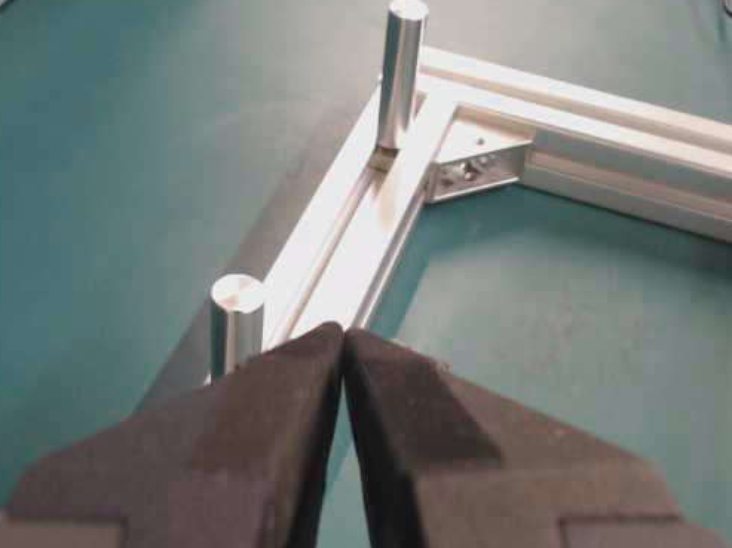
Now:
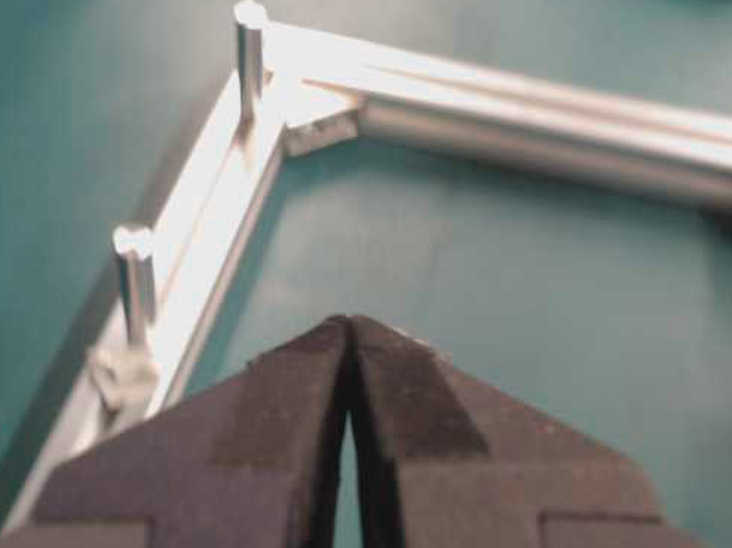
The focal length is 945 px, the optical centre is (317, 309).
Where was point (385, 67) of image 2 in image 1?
[560, 102]
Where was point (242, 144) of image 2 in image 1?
[379, 182]
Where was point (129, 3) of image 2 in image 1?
[244, 18]
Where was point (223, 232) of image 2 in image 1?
[351, 291]
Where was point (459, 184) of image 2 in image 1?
[648, 255]
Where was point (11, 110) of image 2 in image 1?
[94, 127]
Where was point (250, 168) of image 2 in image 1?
[386, 214]
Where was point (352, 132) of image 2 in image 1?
[512, 177]
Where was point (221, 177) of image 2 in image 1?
[350, 221]
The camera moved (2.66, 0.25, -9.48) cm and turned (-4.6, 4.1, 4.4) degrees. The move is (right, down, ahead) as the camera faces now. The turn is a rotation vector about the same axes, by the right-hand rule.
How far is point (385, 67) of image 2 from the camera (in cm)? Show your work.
Match in image 1: (560, 102)
Lens distortion: small
Corrected for the turn = (560, 102) rotated by (4.6, -4.1, -4.4) degrees = (474, 9)
Parallax in x = 474 - 385 = 89 px
Pixels from centre = 474 - 317 = 157 px
Depth = (focal length · move right - pixels from centre · move ahead) / parallax = (945 · 2.66 - 157 · (-9.48)) / 89 = (2513.7 - (-1488.36)) / 89 = 4002.06 / 89 = 45.0 cm
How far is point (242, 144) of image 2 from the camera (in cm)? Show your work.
Match in image 1: (379, 182)
Lens distortion: small
Corrected for the turn = (379, 182) rotated by (4.6, -4.1, -4.4) degrees = (299, 102)
Parallax in x = 299 - 242 = 57 px
Pixels from centre = 299 - 317 = -18 px
Depth = (focal length · move right - pixels from centre · move ahead) / parallax = (945 · 2.66 - (-18) · (-9.48)) / 57 = (2513.7 - 170.64) / 57 = 2343.06 / 57 = 41.1 cm
